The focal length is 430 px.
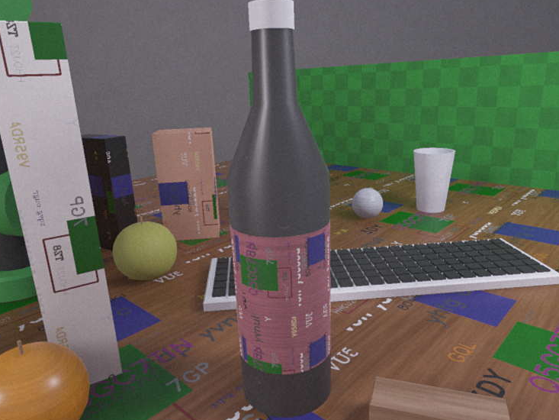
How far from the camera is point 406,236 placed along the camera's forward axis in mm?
704

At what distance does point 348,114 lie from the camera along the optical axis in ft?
4.11

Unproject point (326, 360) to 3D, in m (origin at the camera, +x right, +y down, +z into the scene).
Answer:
(0.038, 0.120, 0.340)

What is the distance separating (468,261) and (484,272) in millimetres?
34

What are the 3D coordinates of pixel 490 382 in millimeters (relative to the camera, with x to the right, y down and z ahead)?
(179, 147, 361)

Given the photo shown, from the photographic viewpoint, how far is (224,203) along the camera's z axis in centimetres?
94.5

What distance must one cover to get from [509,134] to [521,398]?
78.3cm

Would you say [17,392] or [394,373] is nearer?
[17,392]

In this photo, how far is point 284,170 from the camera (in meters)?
0.28

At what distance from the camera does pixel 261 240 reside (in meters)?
0.29

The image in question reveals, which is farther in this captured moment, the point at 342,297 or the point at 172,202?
the point at 172,202

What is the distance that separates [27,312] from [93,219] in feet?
0.81

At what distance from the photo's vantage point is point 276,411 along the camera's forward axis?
33.3cm

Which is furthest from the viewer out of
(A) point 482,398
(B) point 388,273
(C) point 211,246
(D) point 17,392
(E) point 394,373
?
(C) point 211,246

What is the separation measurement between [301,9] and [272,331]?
105.66 inches

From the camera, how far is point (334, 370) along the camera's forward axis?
38.5 cm

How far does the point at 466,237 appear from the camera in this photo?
689 mm
